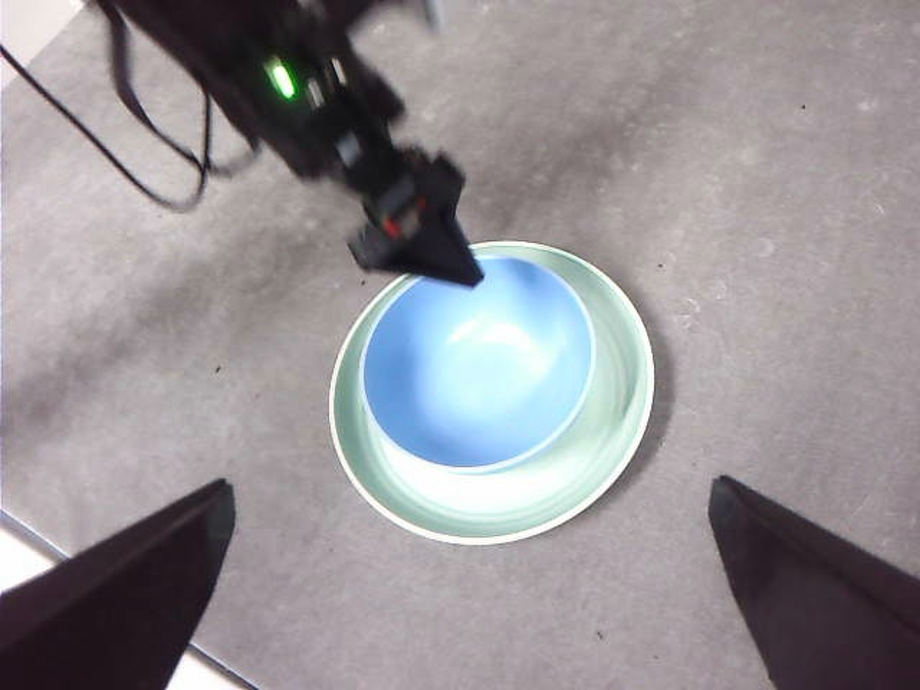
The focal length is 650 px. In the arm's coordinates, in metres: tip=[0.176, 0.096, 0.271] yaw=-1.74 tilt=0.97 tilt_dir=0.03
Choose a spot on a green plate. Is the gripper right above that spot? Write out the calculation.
Green plate: at (519, 502)
Spot straight below the gripper: (605, 662)
Gap right in the image ≈ -0.039 m
Gap up in the image ≈ 0.083 m
Image right, in the arm's axes = (cos(yaw), sin(yaw)) = (cos(-1.74), sin(-1.74)) = (-0.168, -0.986)
Image up, in the arm's axes = (-sin(yaw), cos(yaw)) = (0.986, -0.168)
Move = gap right × image right + gap up × image up = -0.039 × (-0.168, -0.986) + 0.083 × (0.986, -0.168) = (0.088, 0.025) m
Goal = tip + move = (0.176, 0.096) + (0.088, 0.025) = (0.264, 0.121) m
Distance to move = √(0.088² + 0.025²) = 0.091 m
Lined up (within 0.02 m)? 0.091 ≥ 0.02, so no
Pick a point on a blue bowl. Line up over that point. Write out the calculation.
Blue bowl: at (477, 374)
Spot straight below the gripper: (605, 662)
Gap right in the image ≈ -0.062 m
Gap up in the image ≈ 0.168 m
Image right, in the arm's axes = (cos(yaw), sin(yaw)) = (cos(-1.74), sin(-1.74)) = (-0.168, -0.986)
Image up, in the arm's axes = (-sin(yaw), cos(yaw)) = (0.986, -0.168)
Move = gap right × image right + gap up × image up = -0.062 × (-0.168, -0.986) + 0.168 × (0.986, -0.168) = (0.176, 0.033) m
Goal = tip + move = (0.176, 0.096) + (0.176, 0.033) = (0.352, 0.129) m
Distance to move = √(0.176² + 0.033²) = 0.179 m
Lined up before moving (within 0.02 m)? 0.179 ≥ 0.02, so no
